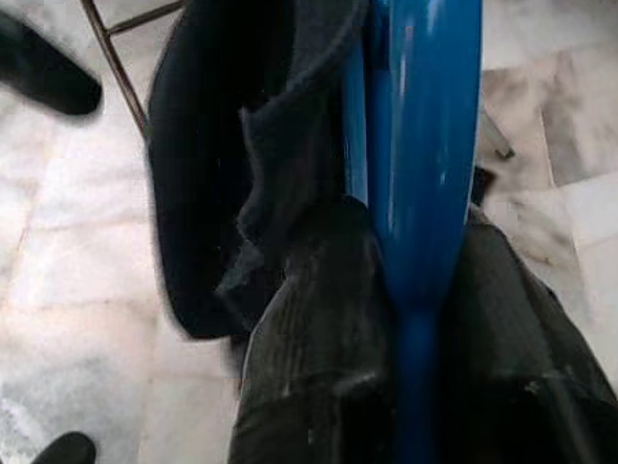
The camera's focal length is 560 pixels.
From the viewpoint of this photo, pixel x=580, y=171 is 101.4 centimetres away.
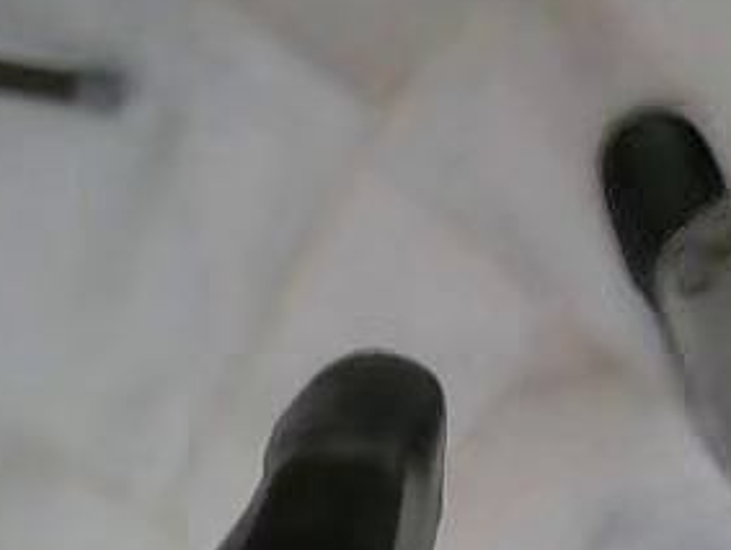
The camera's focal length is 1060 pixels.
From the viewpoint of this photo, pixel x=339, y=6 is 62.3 centimetres away.
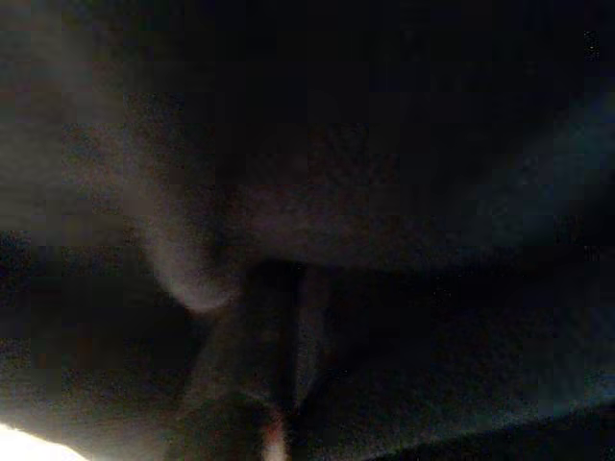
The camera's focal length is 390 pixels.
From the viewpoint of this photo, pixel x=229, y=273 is 7.5 centimetres away.
